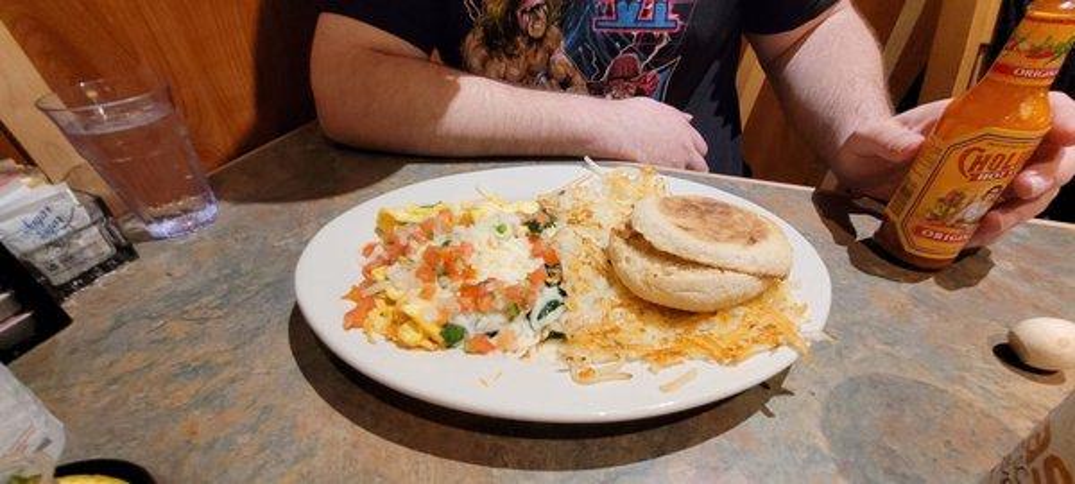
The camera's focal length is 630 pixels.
<question>Depth to the toasted english muffin half at pixel 678,278, please. Report lengths in m.</question>
<answer>~0.362 meters</answer>
<question>Say the depth of the white oval plate at pixel 511,373. Report lengths in m.</question>
<answer>~0.346 meters</answer>
<question>Give me the direct distance from the white oval plate at pixel 511,373 to the drinking glass at pixel 137,149. Report lengths in m.</question>
<answer>~0.361 meters</answer>
<question>Does the drinking glass at pixel 137,149 fall at a range of less than 0.3 meters from the camera?</question>
<answer>no</answer>
<question>How far do you reckon the point at 287,359 is from the toasted english muffin half at pixel 678,278? Report lengths in m.</question>
<answer>~0.240 meters</answer>
